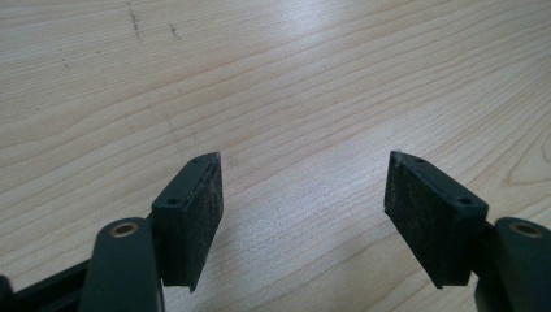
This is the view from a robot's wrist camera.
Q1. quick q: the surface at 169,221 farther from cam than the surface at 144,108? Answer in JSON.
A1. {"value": false}

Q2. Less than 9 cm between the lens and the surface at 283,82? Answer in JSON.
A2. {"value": false}

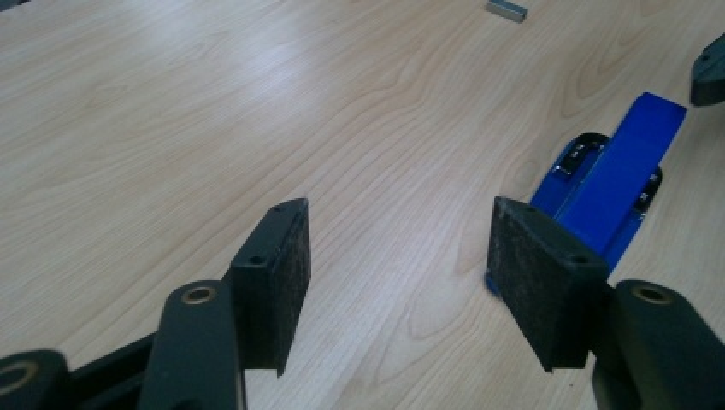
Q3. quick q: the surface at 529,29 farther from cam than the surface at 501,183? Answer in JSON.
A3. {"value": true}

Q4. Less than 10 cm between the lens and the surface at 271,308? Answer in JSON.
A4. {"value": true}

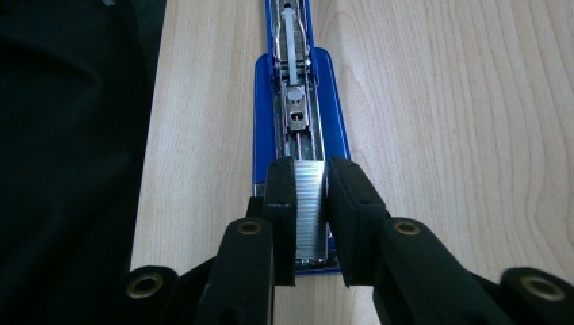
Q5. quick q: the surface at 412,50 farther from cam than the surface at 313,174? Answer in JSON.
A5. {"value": true}

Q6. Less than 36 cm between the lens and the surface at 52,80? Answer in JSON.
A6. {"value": true}

